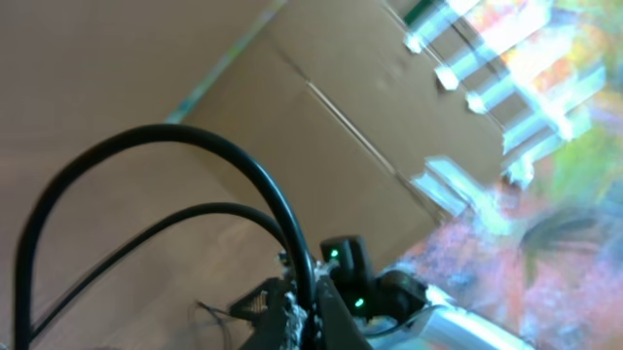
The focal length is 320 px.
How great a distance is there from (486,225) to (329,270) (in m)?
0.696

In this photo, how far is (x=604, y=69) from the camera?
0.836 meters

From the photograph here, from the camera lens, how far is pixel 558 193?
919 millimetres

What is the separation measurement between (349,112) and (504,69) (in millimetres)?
439

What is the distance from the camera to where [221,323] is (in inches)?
25.02

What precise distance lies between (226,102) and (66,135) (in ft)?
1.433

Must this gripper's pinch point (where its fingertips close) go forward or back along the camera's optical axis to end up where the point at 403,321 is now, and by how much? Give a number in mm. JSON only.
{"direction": "forward", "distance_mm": 351}

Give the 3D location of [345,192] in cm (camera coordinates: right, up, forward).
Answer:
(10.2, -5.5, 99.2)

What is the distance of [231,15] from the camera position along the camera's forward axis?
78.2cm

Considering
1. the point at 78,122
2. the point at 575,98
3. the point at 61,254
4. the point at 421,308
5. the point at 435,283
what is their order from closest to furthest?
the point at 421,308 → the point at 61,254 → the point at 78,122 → the point at 575,98 → the point at 435,283

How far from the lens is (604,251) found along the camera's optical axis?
937mm

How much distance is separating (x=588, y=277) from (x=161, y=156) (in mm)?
1323

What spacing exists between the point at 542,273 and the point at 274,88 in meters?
1.009

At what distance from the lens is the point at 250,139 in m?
1.001

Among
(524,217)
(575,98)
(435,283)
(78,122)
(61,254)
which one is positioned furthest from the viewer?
(435,283)

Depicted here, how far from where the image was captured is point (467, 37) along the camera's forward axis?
86.1cm

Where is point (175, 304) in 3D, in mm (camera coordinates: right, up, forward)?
(-255, -241, 585)

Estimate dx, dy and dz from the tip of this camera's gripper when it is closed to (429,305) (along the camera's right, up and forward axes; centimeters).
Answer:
(16.8, -15.3, 35.4)

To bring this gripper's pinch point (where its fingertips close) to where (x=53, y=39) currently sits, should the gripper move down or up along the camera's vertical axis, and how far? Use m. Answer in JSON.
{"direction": "up", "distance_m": 0.235}

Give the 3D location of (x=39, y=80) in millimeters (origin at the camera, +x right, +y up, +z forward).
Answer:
(-439, 153, 504)

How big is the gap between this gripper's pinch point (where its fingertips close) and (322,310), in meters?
0.027

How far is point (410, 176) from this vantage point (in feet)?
3.139

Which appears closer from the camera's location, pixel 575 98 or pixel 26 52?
pixel 26 52

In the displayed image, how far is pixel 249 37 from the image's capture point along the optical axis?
935mm

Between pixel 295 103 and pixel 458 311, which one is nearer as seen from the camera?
pixel 458 311

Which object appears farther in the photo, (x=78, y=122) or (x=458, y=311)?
(x=78, y=122)

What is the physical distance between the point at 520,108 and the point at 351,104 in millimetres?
471
